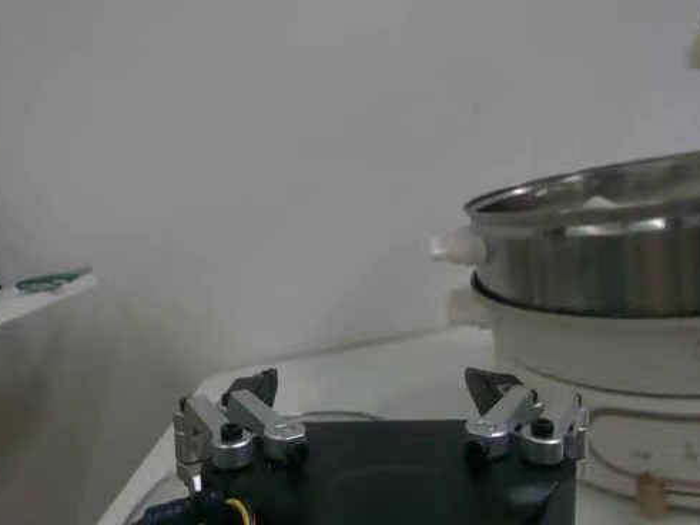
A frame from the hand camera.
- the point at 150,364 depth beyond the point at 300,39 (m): 0.10
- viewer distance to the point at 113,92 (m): 0.68
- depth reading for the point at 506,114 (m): 0.68
